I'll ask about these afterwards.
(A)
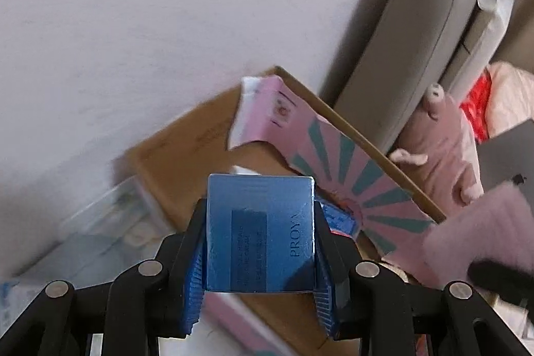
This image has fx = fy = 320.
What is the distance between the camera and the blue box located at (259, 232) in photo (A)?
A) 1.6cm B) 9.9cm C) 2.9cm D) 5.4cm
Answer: B
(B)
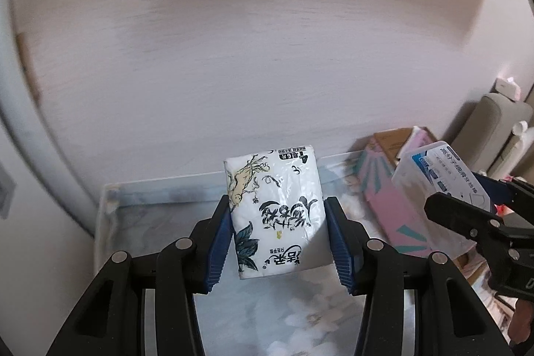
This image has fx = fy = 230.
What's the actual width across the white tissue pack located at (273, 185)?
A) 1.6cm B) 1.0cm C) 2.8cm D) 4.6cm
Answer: D
